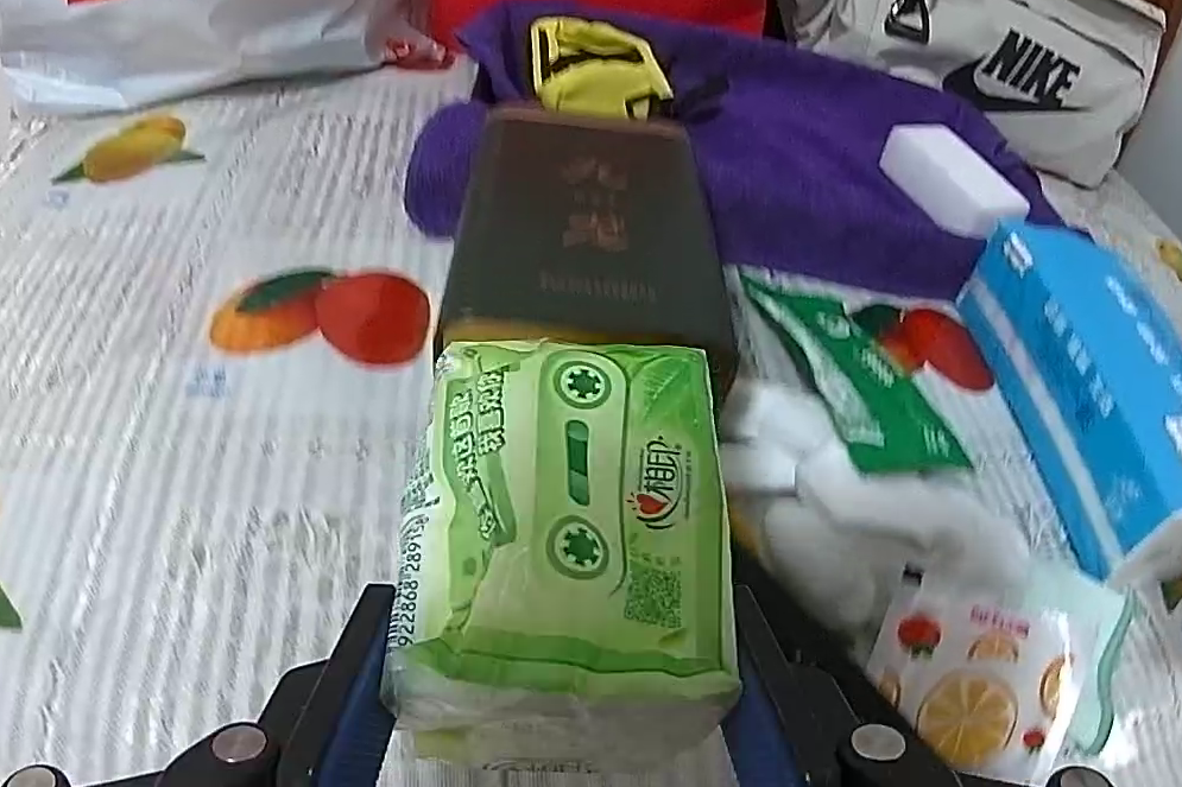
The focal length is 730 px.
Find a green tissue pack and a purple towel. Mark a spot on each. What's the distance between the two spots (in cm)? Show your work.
Green tissue pack: at (564, 586), depth ≈ 10.2 cm
Purple towel: at (789, 152), depth ≈ 37.4 cm
Offset across the image ≈ 21.5 cm
Depth offset = 37.4 − 10.2 = 27.2 cm
Distance = √(offset across the image² + depth offset²) = √(21.5² + 27.2²) = 34.7 cm
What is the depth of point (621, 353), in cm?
13.1
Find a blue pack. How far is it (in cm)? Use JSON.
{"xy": [1145, 463], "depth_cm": 19.1}
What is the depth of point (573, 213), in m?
0.211
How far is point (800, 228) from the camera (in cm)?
29.3
